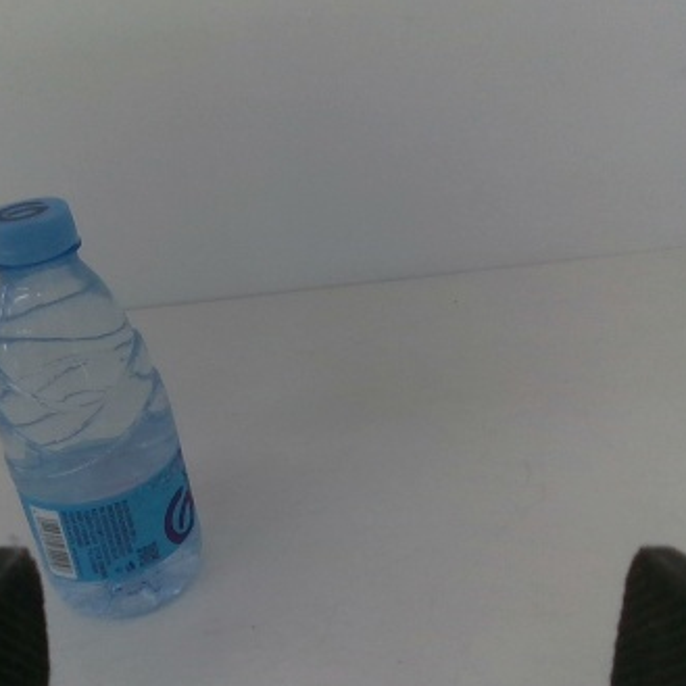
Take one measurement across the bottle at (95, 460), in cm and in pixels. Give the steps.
Physical size ≈ 16.8 cm
Edge pixels: (23, 200), (138, 614)
Size in pixels = √((138 − 23)² + (614 − 200)²) = 430 px
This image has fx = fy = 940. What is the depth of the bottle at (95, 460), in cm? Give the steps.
Distance = focal length × physical size / size in pixels = 940 × 16.8 / 430 = 36.7 cm
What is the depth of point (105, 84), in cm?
58.5
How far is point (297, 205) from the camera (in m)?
0.619
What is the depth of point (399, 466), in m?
0.455
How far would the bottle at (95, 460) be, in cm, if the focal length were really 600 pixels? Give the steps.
Distance = focal length × physical size / size in pixels = 600 × 16.8 / 430 = 23.4 cm
